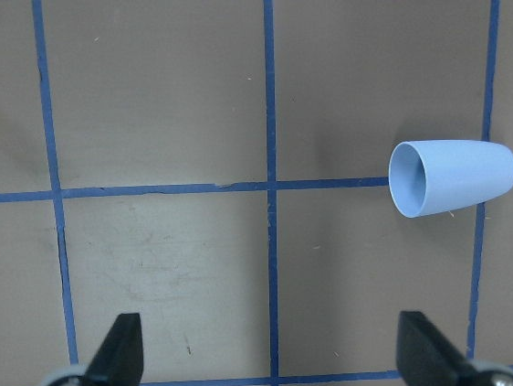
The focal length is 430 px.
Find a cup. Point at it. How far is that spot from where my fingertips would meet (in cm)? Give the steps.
Where the fingertips would meet: at (269, 321), depth ~ 15.9 cm
Cup: at (454, 176), depth ~ 40.8 cm
Forward = object depth - fingertip depth = 40.8 - 15.9 = 24.9 cm
Right of the fingertips ~ 19.5 cm
Down from the fingertips ~ -7.8 cm
Straight-line distance = sqrt(forward**2 + right**2 + down**2) = sqrt(24.9**2 + 19.5**2 + (-7.8)**2) = 32.6 cm
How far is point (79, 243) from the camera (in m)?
0.483
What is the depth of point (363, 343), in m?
0.513
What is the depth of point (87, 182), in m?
0.472
